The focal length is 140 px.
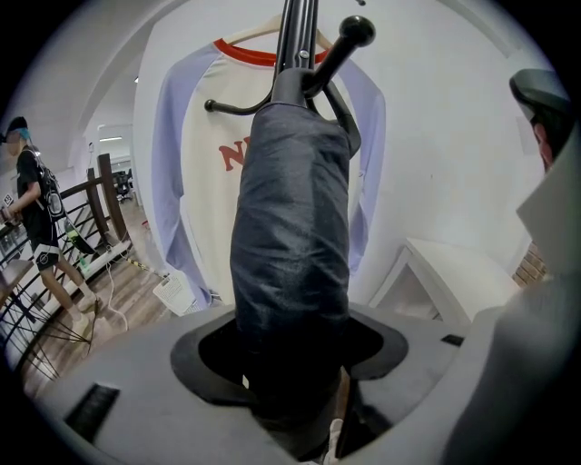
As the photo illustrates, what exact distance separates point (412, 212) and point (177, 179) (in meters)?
0.713

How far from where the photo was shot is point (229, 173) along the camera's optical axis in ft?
0.730

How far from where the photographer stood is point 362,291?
1.973 ft

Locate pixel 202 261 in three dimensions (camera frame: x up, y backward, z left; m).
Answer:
(-0.069, -0.289, 0.210)

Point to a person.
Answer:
(36, 219)

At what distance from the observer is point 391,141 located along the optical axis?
13.76 inches

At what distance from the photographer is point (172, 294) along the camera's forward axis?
2.502 feet

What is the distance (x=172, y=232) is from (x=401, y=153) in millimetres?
669

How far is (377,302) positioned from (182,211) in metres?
0.812

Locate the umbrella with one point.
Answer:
[290, 246]

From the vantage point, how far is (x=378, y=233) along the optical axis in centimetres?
48.1

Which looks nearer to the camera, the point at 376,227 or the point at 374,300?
the point at 376,227

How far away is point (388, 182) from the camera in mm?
408

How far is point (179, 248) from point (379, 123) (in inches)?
19.13

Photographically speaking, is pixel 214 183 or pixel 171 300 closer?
pixel 214 183

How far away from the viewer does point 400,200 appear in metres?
0.419

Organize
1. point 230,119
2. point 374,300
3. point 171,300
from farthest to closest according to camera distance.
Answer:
point 171,300 > point 374,300 > point 230,119

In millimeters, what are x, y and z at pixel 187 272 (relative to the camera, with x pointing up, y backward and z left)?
(-93, -267, 241)

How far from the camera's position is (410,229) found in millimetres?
448
